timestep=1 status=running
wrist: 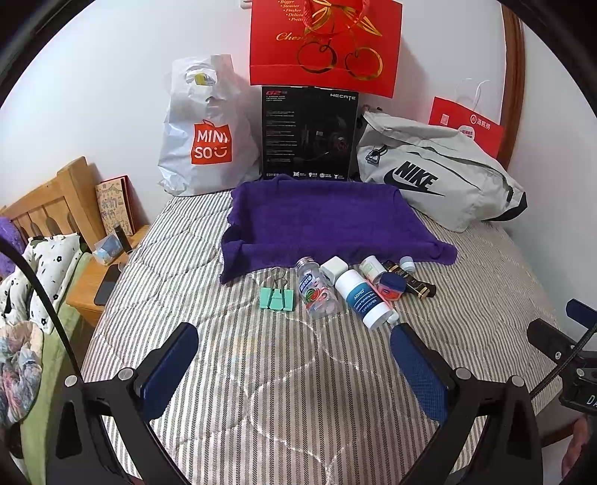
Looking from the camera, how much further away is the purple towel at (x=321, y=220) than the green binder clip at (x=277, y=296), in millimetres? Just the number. 134
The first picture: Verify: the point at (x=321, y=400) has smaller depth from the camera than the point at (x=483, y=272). Yes
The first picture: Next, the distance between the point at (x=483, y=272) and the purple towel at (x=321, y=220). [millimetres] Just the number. 341
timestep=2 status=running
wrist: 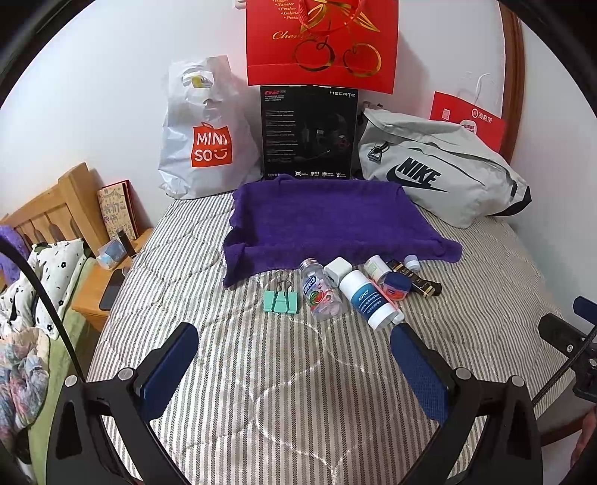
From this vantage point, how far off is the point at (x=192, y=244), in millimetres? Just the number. 377
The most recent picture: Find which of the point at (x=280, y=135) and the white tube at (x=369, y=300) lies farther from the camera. point at (x=280, y=135)
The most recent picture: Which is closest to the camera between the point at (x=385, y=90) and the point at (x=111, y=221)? point at (x=385, y=90)
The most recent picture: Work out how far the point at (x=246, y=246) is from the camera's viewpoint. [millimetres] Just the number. 311
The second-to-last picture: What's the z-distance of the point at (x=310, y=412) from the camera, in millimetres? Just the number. 191
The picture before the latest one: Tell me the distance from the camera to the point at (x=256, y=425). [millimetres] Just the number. 179
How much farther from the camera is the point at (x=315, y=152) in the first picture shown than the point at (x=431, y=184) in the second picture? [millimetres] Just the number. 92
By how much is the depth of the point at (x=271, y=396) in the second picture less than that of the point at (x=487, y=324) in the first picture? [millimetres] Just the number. 47
